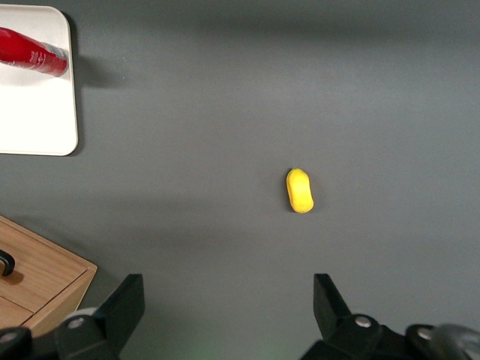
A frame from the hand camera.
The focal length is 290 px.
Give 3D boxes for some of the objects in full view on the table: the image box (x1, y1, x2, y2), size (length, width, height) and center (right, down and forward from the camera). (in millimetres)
- yellow object: [286, 169, 314, 213], [80, 43, 50], [111, 18, 551] mm

